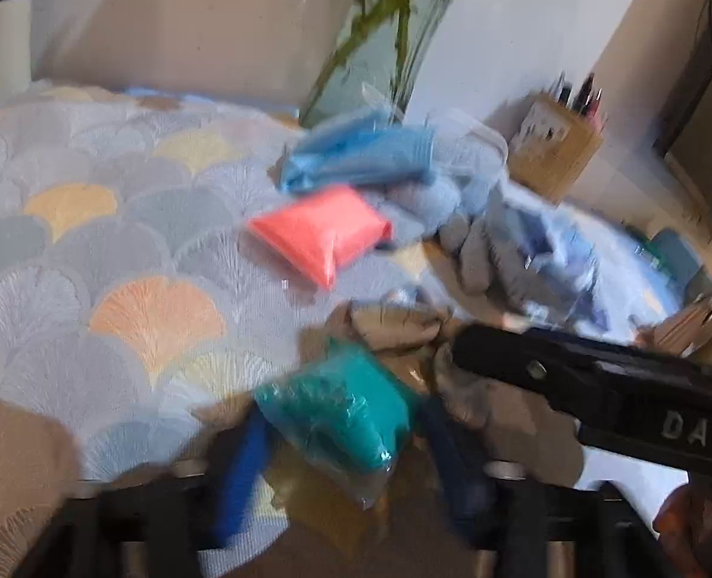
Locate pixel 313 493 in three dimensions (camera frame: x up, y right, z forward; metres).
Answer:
(-0.068, -0.014, 0.108)

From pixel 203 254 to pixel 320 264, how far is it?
0.181 feet

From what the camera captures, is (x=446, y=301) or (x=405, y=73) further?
(x=405, y=73)

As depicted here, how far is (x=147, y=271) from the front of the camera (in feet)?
0.461

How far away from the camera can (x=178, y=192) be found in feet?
0.588

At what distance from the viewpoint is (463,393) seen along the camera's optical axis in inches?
5.89

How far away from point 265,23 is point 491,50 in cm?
23.5

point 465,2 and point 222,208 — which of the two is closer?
point 222,208

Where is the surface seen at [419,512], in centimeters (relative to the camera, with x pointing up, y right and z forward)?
(-8.2, 2.4, 11.5)

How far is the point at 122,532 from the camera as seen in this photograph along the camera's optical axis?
0.190ft

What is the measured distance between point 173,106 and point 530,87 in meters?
0.386

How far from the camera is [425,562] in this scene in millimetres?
102

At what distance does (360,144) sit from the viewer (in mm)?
201

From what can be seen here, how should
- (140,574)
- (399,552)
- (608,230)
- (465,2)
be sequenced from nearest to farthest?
(140,574) < (399,552) < (465,2) < (608,230)

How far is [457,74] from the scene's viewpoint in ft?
1.108

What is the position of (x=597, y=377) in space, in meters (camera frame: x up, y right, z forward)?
(-0.022, 0.063, 0.078)

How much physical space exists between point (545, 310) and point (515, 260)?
0.059m

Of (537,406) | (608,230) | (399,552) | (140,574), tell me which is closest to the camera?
(140,574)

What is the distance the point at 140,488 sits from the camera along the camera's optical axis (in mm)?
68

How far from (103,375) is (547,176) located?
0.429m

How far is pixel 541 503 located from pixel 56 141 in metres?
0.294

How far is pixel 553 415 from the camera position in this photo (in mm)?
170

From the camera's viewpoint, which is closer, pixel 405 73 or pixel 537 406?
pixel 537 406
